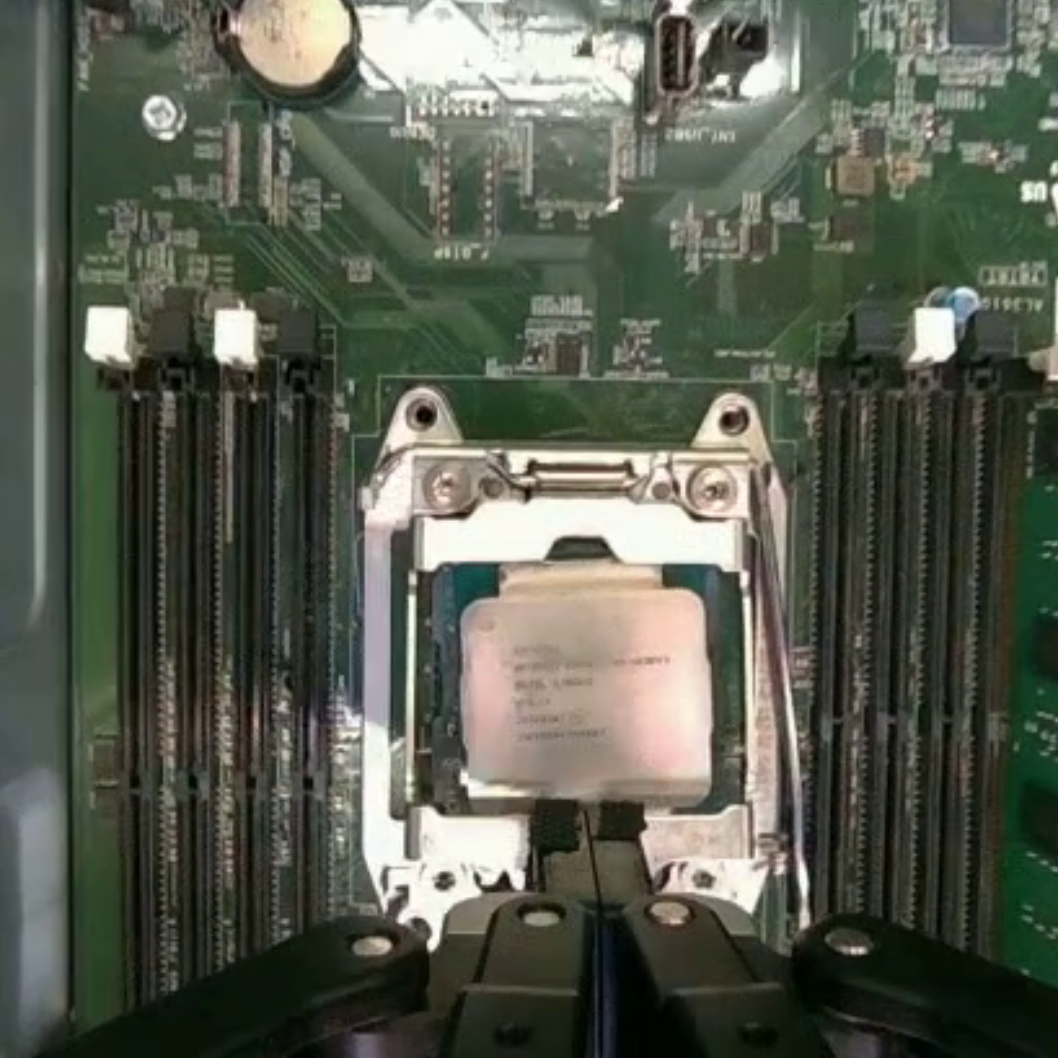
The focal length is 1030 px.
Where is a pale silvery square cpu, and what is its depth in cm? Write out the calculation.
Pixel: (588, 689)
Edges: (461, 694), (710, 694)
Size in pixels = 710 − 461 = 249 px
Physical size ≈ 4.3 cm
Depth = focal length × physical size / size in pixels = 1030 × 4.3 / 249 = 17.8 cm
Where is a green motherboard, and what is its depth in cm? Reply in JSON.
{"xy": [557, 205], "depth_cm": 18.4}
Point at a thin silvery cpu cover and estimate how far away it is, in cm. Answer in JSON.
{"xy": [578, 513], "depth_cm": 17.9}
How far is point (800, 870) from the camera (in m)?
0.187
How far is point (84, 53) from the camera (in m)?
0.180
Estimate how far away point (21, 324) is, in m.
0.170
